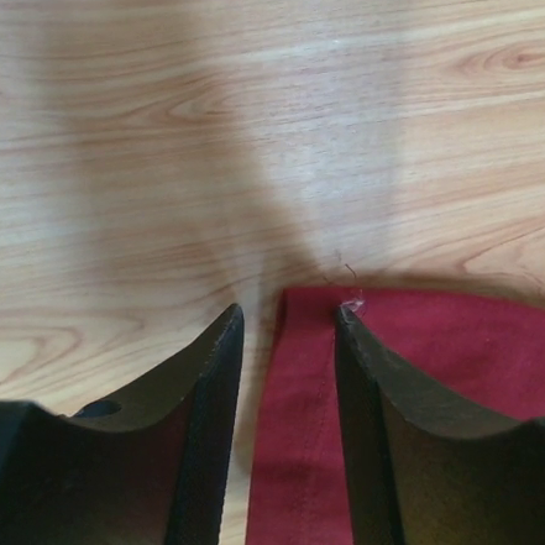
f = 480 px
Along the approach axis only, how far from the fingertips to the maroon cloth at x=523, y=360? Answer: 0.8 centimetres.
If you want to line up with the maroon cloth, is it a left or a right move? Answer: Right.
